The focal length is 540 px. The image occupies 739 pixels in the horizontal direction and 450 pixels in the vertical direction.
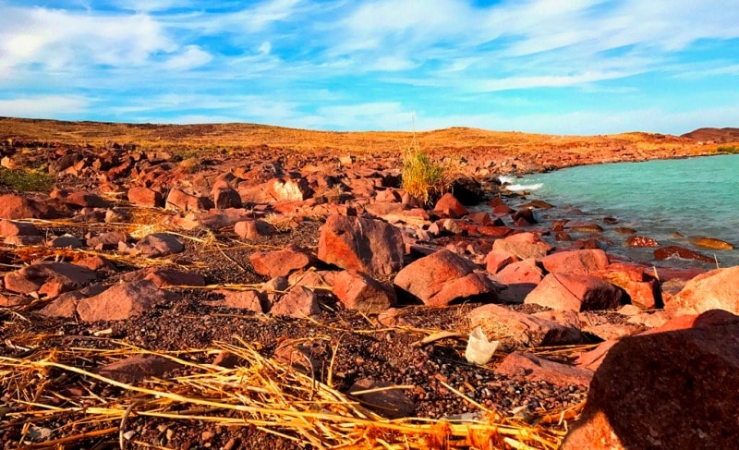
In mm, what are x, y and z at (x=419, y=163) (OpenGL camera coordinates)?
(1002, 1232, -10695)

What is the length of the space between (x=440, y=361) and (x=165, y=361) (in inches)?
52.7

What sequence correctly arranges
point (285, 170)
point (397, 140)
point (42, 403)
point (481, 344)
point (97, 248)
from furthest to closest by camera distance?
1. point (397, 140)
2. point (285, 170)
3. point (97, 248)
4. point (481, 344)
5. point (42, 403)

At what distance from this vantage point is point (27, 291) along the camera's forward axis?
374 centimetres

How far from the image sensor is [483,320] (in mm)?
3254

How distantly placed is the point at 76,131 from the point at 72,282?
48.5 meters

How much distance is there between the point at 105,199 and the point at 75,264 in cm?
503

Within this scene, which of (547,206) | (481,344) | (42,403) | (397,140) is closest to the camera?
(42,403)

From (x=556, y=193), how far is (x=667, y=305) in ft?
38.7

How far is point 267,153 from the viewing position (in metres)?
23.6

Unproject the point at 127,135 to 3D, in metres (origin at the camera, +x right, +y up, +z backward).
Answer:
(-20.91, 7.76, -46.50)

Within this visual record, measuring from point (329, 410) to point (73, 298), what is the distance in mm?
2319

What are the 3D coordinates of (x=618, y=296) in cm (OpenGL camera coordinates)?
(199, -57, -430)

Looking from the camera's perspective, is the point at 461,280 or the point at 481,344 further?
the point at 461,280

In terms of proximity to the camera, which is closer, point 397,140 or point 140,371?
point 140,371

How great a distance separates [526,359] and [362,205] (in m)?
6.89

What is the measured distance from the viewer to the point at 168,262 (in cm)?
490

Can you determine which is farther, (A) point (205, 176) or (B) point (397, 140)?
(B) point (397, 140)

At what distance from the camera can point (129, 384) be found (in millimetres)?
2357

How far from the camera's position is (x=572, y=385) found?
2.41 m

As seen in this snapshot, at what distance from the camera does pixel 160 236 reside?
565 centimetres

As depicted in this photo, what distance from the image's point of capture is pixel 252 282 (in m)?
4.40

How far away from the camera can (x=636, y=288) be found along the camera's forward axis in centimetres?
451
